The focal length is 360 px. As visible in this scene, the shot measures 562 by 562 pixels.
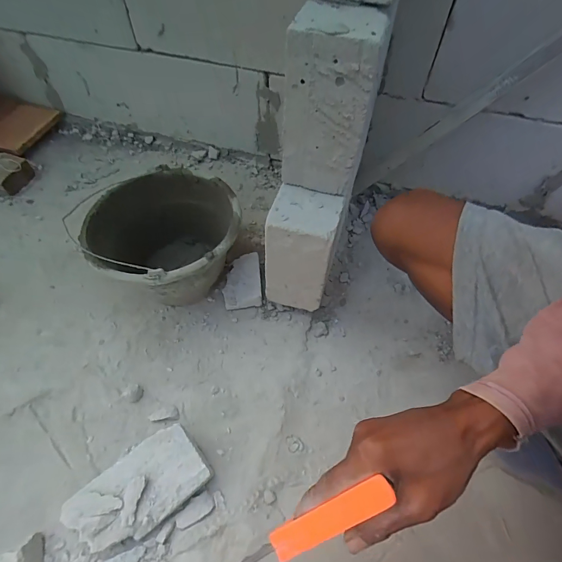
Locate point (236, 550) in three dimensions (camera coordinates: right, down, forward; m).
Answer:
(-0.057, 0.346, 0.462)

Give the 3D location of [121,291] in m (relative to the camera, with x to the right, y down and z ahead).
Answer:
(-0.304, 0.020, 0.688)

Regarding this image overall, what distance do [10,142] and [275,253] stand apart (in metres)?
0.799

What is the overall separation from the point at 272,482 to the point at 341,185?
427 millimetres

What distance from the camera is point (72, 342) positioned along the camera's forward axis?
0.631m

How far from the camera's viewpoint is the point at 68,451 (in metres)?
0.532

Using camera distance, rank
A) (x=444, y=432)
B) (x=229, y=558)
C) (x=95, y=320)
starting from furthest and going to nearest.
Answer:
(x=95, y=320)
(x=229, y=558)
(x=444, y=432)

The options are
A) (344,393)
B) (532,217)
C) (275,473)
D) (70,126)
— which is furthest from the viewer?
(70,126)

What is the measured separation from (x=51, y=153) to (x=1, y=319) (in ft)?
1.542

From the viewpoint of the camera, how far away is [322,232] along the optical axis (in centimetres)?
48.0

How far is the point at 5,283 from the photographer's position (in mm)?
694

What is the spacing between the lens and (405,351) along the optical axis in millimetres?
643

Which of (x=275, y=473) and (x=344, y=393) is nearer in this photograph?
(x=275, y=473)

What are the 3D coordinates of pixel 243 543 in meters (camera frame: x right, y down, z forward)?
(-0.048, 0.340, 0.468)

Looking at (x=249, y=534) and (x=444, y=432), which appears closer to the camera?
(x=444, y=432)

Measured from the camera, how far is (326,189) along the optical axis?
1.691ft

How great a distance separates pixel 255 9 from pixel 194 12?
95 millimetres

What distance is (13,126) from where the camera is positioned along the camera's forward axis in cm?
89.6

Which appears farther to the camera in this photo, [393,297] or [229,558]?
[393,297]

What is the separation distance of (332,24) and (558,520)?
2.196 ft

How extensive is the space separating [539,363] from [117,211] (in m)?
0.659

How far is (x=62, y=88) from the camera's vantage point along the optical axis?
2.918 feet

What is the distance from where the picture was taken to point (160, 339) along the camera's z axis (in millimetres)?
640
